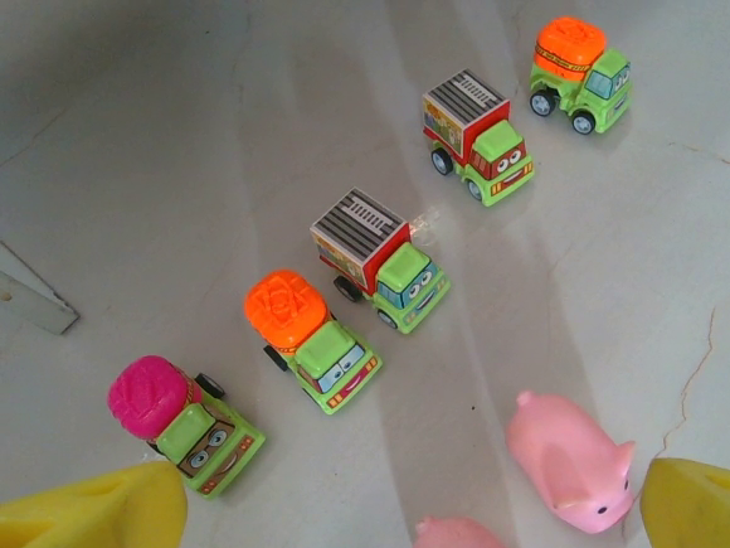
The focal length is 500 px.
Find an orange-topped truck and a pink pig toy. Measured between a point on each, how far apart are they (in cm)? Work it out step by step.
Orange-topped truck: pixel (580, 76), depth: about 22.5 cm
Pink pig toy: pixel (574, 465), depth: about 15.3 cm
Difference in the image plane: about 15.7 cm
Depth difference = 22.5 - 15.3 = 7.2 cm
Distance = sqrt(difference in the image plane^2 + depth difference^2) = sqrt(15.7^2 + 7.2^2) = 17.3 cm
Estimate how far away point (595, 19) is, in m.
0.277
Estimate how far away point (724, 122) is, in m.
0.237
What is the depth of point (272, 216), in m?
0.240
